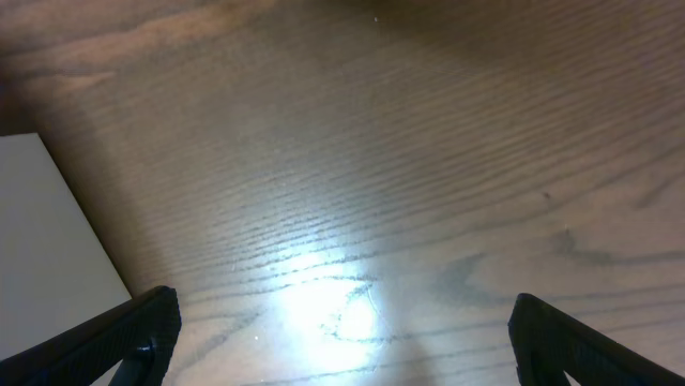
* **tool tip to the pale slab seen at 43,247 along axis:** 3.7 inches
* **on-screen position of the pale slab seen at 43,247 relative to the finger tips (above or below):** above
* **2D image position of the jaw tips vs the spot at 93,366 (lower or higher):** higher
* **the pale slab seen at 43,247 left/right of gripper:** left
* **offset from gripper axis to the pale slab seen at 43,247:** 6.7 inches left, then 1.6 inches down
